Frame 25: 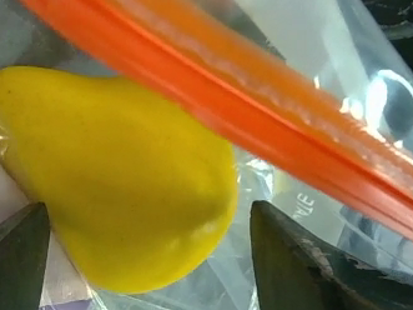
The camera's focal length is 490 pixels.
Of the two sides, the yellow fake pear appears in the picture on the left.
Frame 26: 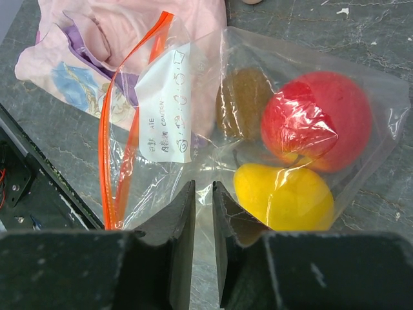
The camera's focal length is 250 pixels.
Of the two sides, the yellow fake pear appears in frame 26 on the right.
